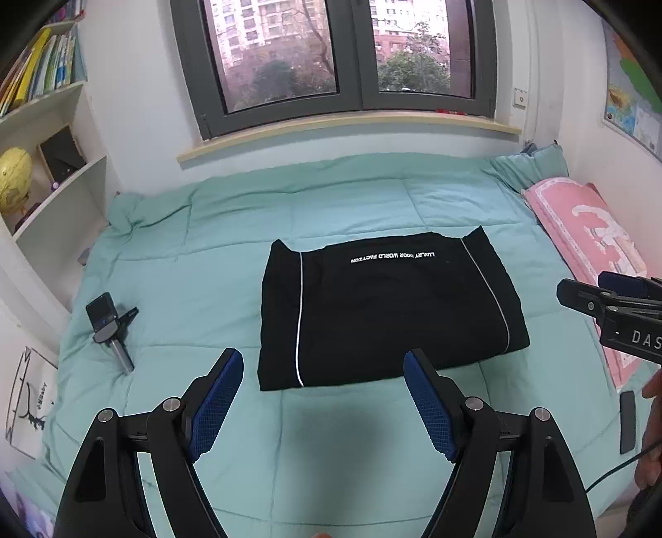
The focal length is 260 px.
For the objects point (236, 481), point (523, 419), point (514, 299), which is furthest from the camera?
point (514, 299)

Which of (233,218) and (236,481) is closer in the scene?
(236,481)

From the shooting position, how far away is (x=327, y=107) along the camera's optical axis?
742 mm

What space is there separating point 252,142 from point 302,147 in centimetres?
18.6

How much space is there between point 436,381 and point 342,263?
37.0 cm

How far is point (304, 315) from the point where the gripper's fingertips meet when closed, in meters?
0.269

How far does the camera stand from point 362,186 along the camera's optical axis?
2.595 feet

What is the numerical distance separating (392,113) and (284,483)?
3.361 ft

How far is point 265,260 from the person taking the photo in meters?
0.617

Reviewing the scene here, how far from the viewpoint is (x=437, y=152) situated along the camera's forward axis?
2.804 ft

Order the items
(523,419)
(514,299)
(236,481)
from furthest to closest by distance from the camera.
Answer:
(514,299)
(236,481)
(523,419)

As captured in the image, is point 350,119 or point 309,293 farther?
point 350,119

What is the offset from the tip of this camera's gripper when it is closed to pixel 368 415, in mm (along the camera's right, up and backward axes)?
(62, -166, -211)

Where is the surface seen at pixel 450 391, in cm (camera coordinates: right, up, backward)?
(4.6, -4.1, -8.0)

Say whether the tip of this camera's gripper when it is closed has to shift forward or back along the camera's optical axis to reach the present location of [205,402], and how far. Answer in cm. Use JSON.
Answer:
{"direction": "back", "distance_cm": 5.6}

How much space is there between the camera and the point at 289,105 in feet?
2.385

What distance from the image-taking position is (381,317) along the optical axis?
15.32 inches

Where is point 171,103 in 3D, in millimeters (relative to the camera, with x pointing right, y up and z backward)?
(-579, 667, -638)

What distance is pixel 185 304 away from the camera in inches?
21.44

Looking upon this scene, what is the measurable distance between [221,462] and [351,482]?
0.654ft

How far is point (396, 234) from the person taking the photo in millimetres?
635

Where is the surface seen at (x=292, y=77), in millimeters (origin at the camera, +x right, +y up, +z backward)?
(-128, 760, -712)

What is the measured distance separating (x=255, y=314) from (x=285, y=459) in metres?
0.291

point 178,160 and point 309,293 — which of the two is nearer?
point 309,293

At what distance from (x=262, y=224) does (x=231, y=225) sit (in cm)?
10.4

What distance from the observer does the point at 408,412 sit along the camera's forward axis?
13.29 inches

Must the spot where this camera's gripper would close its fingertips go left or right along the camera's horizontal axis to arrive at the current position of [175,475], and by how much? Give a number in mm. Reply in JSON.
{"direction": "left", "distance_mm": 39}
